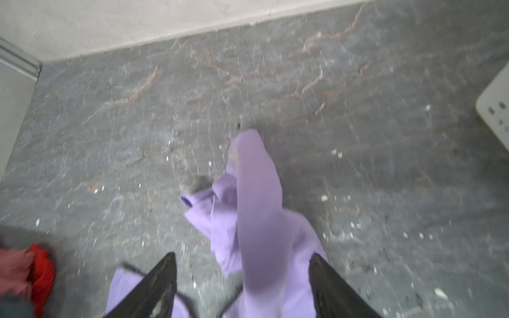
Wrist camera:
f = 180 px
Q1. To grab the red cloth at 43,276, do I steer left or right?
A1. left

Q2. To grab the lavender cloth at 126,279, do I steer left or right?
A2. left

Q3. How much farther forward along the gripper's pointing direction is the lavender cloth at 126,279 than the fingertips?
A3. about 8.4 cm

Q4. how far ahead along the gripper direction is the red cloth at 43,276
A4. about 10.3 cm

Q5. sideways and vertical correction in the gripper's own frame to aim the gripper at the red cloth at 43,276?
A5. 29.3 cm left, 17.5 cm down

